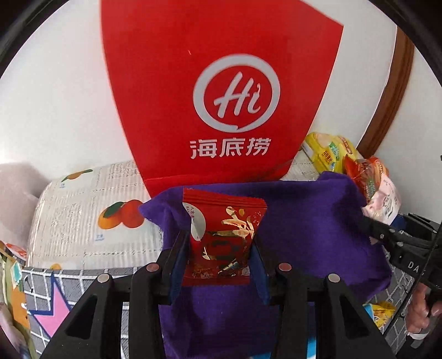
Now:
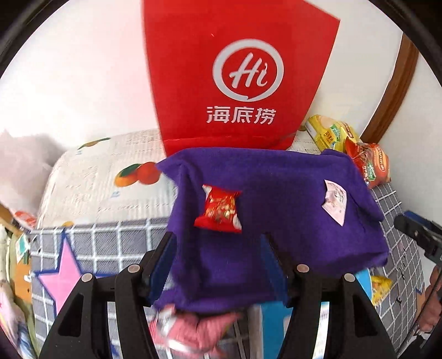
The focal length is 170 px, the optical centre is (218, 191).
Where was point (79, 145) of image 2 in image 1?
[63, 176]
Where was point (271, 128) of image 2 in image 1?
[266, 158]
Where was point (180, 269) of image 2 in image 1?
[171, 326]
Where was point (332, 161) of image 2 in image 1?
[331, 186]
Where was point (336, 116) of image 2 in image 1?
[333, 130]
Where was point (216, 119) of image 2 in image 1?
[201, 154]
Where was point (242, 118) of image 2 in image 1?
[231, 151]
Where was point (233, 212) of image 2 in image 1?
hidden
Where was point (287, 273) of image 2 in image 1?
on the gripper
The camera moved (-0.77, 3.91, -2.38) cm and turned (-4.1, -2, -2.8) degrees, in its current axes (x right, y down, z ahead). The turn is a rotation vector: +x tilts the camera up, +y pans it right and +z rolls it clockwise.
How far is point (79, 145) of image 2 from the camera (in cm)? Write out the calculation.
Same point in image 1: (63, 176)
Lens distortion: too large to triangulate
Depth by eye ≈ 28.5 cm
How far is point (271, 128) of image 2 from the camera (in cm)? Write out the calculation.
Same point in image 1: (266, 158)
Lens distortion: too large to triangulate
Depth by eye ≈ 23.6 cm
